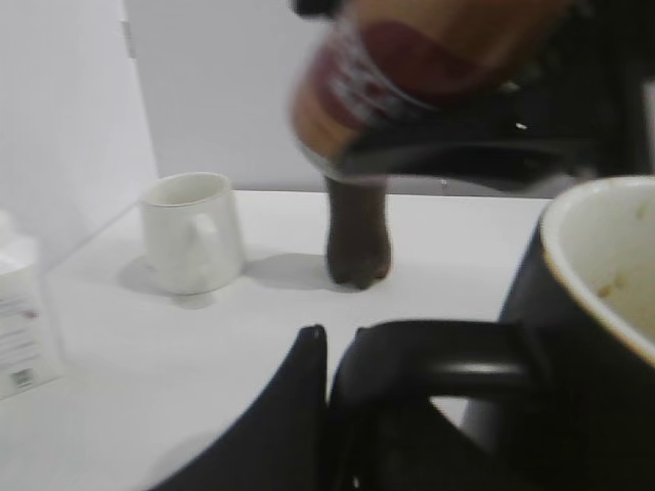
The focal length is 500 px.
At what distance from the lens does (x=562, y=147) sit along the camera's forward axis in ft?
0.503

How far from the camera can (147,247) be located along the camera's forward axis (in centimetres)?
45.2

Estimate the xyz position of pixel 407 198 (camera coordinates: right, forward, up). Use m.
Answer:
(0.100, 0.623, 0.037)

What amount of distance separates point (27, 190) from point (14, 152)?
37mm

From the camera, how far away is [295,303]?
0.434m

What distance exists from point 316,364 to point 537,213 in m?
0.530

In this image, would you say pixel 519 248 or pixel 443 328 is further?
pixel 519 248

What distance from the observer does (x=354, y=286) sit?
17.80 inches

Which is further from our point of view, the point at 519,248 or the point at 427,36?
the point at 519,248

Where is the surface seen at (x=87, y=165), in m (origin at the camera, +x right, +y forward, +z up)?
(-0.268, 0.566, 0.071)

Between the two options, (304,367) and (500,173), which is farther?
(500,173)

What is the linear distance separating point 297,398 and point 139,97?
64.9cm

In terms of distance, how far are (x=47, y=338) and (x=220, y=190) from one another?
0.630 ft

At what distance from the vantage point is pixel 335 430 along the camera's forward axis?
0.082m

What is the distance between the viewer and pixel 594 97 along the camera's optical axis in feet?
0.491

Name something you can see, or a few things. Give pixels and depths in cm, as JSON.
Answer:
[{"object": "cup", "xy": [582, 347], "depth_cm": 6.9}, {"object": "white mug", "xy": [194, 231], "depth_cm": 42.6}, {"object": "handle", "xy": [460, 358], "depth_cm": 7.2}]

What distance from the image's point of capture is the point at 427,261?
486mm

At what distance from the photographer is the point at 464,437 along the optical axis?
75mm
